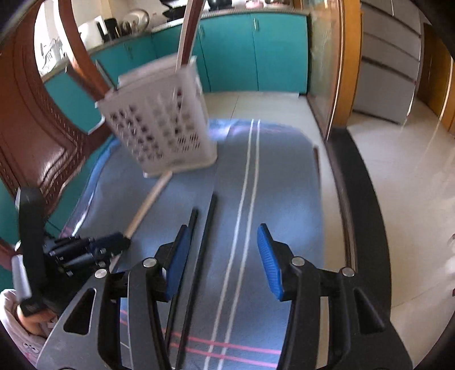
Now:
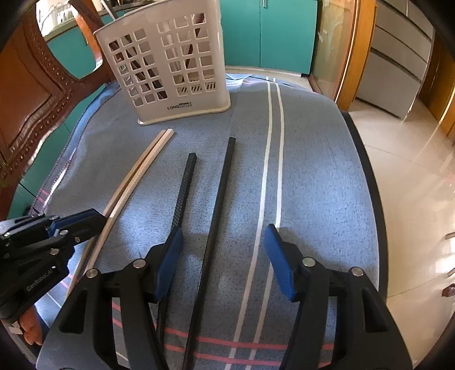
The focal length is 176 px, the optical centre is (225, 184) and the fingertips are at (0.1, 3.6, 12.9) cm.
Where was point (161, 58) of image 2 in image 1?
[154, 126]
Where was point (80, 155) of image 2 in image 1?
[98, 199]
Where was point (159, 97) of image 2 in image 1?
[158, 156]
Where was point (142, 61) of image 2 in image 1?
[139, 129]
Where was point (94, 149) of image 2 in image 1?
[109, 195]
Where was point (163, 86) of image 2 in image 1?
[159, 147]
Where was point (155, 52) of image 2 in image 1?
[148, 122]
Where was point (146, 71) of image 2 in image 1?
[143, 136]
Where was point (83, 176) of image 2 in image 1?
[102, 217]
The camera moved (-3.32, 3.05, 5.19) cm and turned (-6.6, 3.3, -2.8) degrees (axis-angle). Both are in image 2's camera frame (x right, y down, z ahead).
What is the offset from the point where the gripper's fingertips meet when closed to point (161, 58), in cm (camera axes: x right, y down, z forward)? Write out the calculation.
Same point in image 1: (154, 126)
Lens distortion: too large to triangulate
Depth ≈ 14.2 cm
Right of the camera ≈ -6.8 cm
Down from the camera ≈ -13.5 cm
Offset = (right, down, depth) - fingertips = (-6.8, -13.5, 14.2) - (0.1, 3.6, 12.9) = (-6.9, -17.1, 1.3) cm
Would the fingertips close on that exact spot? no
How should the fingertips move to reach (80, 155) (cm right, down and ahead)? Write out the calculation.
Same point in image 1: (98, 199)
Lens distortion: too large to triangulate
Depth ≈ 18.8 cm
Right of the camera ≈ -21.1 cm
Down from the camera ≈ -4.3 cm
Offset = (right, down, depth) - fingertips = (-21.1, -4.3, 18.8) - (0.1, 3.6, 12.9) = (-21.2, -7.9, 5.9) cm
Would the fingertips close on that exact spot? no
